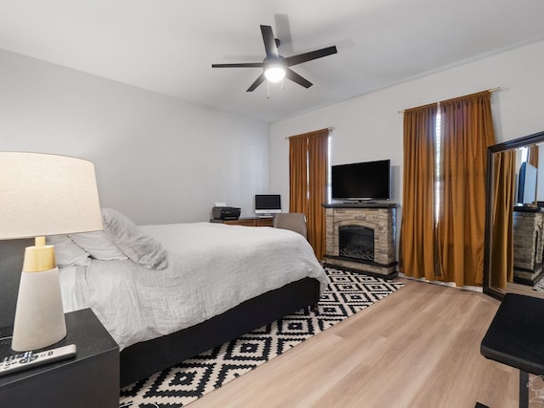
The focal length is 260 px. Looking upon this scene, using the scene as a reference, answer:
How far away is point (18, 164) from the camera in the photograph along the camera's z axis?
2.64ft

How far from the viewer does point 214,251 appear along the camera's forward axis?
1.93 meters

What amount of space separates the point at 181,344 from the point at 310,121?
4.33 metres

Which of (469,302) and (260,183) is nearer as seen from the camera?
(469,302)

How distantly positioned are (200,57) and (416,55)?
2553 mm

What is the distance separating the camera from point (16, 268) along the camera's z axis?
1097 millimetres

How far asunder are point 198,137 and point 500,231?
4.41 m

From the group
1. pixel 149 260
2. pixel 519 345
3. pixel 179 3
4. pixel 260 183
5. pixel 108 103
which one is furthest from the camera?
pixel 260 183

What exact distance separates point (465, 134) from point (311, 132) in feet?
7.82

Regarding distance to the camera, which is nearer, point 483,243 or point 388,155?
point 483,243

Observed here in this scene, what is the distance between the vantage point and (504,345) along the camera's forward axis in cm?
110

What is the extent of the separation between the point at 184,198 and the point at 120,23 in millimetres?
2484

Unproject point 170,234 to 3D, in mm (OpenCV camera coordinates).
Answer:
(-1001, 303, 2625)

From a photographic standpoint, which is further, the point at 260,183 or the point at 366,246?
the point at 260,183

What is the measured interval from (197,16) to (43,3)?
4.22 feet

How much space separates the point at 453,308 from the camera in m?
2.72

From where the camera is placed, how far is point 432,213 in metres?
3.50

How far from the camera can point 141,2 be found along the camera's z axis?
2273 mm

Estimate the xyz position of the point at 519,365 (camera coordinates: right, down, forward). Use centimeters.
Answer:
(97, 63, 102)

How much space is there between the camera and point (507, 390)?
61.4 inches

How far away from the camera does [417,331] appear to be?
7.41 ft

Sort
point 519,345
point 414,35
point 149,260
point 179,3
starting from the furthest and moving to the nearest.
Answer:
point 414,35
point 179,3
point 149,260
point 519,345

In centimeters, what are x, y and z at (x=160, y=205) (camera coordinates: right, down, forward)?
(-173, 3, 412)
